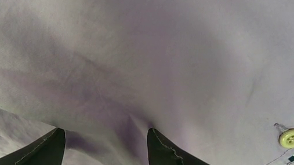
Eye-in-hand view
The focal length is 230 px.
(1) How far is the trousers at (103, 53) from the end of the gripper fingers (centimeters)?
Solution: My estimate: 5.2 centimeters.
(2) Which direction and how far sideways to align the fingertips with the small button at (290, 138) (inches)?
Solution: Something like 5.1 inches to the right.
